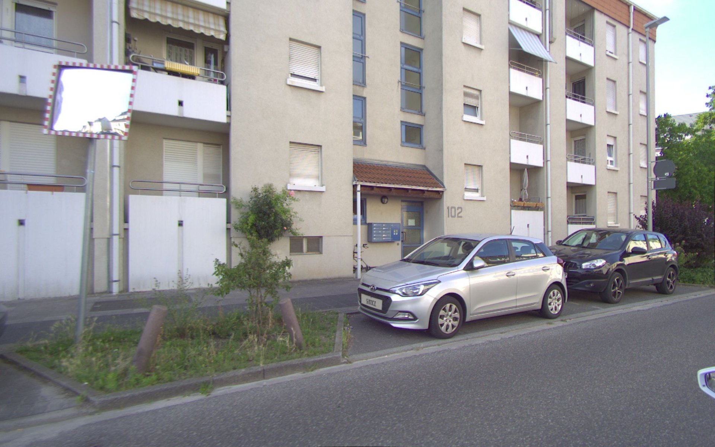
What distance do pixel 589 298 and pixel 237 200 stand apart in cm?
858

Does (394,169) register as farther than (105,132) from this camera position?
Yes

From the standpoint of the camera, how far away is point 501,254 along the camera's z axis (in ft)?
20.4

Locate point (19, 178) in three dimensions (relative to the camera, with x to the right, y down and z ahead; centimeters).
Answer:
(-761, -103, 819)

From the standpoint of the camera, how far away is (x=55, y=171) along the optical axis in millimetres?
8442

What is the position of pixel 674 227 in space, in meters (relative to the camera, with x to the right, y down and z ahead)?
(10.61, 0.05, 12.37)

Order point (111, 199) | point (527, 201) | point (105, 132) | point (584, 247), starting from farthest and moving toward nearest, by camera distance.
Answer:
point (527, 201), point (584, 247), point (111, 199), point (105, 132)

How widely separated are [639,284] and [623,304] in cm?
337

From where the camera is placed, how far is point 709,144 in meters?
27.5

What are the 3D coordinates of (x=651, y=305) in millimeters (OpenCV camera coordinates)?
(6059, 1584, 7616)

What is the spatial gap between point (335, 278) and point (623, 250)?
7.13 meters

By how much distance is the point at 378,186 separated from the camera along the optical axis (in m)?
12.1

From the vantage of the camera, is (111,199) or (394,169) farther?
(394,169)

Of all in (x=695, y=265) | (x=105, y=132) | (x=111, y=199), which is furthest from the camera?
(x=695, y=265)

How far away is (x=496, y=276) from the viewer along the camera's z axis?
581 centimetres

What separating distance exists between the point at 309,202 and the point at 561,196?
12214mm

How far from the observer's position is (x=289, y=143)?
1011 centimetres

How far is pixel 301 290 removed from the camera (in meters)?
8.55

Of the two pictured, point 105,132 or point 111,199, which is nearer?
point 105,132

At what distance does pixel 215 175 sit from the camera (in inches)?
405

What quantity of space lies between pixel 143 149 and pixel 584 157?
18899 millimetres

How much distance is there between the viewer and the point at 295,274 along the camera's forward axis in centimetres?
1006

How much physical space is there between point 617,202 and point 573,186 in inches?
109
